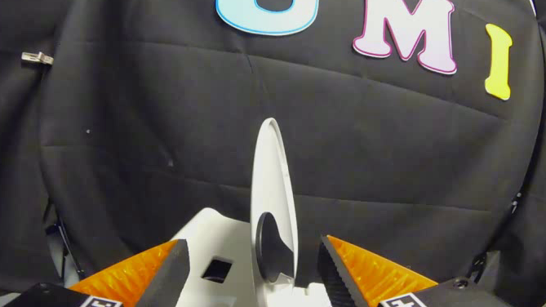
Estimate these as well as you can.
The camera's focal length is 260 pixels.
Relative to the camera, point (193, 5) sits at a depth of 68.2 cm.
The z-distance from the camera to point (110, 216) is 84.0 cm.
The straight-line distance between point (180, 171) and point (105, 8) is 74.1 cm.
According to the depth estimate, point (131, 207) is 83.3 cm from the camera.
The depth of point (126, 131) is 77.3 cm.
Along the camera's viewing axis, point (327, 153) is 79.7 cm out.
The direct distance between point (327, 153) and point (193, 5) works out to 69.3 cm.
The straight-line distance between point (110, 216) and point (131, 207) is 12.4 cm.
